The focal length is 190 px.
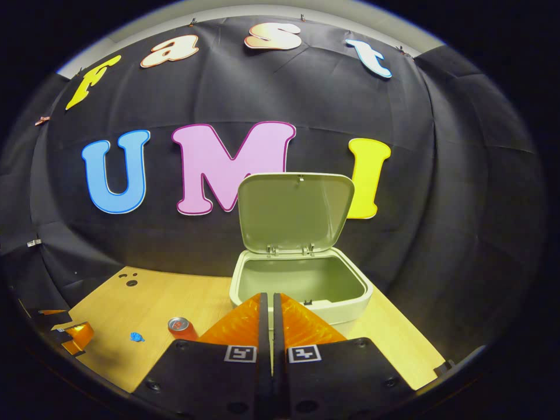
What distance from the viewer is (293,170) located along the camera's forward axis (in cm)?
52.1

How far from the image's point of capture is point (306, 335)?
81mm

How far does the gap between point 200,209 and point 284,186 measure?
0.340m

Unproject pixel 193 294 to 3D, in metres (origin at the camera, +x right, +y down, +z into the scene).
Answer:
(-0.308, 0.346, 0.559)

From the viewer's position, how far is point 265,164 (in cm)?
50.2

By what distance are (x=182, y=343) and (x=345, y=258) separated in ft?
1.082

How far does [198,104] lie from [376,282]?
1.049 m

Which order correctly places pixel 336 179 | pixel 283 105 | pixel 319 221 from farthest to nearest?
pixel 283 105 > pixel 319 221 > pixel 336 179

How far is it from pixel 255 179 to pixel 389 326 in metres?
0.602

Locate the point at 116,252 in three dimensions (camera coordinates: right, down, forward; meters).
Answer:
(-0.725, 0.207, 0.575)

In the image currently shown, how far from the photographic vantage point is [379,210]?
60.4 cm

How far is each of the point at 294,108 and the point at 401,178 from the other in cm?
44.6

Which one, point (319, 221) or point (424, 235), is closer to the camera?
point (319, 221)

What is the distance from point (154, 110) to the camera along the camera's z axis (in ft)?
1.295

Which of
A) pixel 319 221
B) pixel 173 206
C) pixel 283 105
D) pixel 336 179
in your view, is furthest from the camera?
pixel 173 206

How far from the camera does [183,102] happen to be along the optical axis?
1.335 ft

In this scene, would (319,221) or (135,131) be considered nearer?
(319,221)

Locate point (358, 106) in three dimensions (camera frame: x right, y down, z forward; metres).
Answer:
(0.251, -0.368, 0.467)

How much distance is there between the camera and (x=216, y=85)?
15.96 inches

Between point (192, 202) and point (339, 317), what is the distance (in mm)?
500

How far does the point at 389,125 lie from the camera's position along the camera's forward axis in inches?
19.43

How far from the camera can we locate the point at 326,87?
1.441 feet

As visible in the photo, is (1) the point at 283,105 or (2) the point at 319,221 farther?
(1) the point at 283,105
